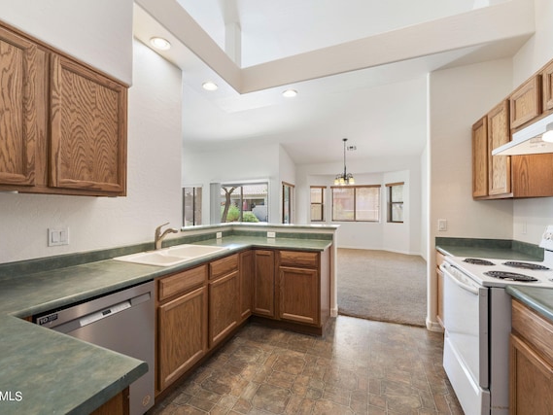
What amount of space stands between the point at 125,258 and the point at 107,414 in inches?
58.9

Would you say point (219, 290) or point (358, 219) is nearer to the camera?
point (219, 290)

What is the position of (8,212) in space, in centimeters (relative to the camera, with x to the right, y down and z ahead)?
(-152, 3, 134)

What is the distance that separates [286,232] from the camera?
3.21 m

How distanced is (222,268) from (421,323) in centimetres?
232

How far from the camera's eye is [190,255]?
239 cm

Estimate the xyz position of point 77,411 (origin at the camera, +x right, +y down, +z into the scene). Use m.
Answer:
(-0.41, 0.41, 0.49)

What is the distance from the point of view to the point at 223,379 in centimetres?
190

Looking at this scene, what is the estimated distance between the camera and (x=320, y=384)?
74.3 inches

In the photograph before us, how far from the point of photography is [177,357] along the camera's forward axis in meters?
1.72

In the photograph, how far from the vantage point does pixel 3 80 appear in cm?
107

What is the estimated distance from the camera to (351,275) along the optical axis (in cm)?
490

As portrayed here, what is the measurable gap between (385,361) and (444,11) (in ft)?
11.7

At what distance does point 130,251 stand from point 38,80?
1.29 m

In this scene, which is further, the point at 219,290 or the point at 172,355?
the point at 219,290

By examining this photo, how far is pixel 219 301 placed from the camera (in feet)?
7.23

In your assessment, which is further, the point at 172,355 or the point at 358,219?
the point at 358,219

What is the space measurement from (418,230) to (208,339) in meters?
6.56

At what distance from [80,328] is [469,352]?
2136 mm

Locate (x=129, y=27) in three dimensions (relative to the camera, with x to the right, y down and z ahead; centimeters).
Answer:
(-100, -122, 166)

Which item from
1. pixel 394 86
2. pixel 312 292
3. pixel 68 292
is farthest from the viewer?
pixel 394 86

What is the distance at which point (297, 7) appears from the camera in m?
2.64

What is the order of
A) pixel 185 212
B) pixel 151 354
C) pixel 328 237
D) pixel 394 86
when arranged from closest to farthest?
pixel 151 354 < pixel 328 237 < pixel 394 86 < pixel 185 212
